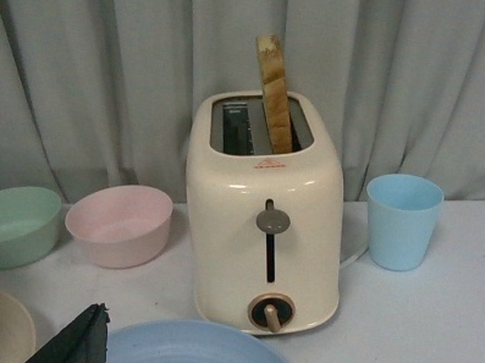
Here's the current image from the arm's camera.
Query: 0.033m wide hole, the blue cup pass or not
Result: No
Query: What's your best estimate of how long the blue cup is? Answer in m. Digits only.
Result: 0.102
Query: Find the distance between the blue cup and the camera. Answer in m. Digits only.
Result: 0.463
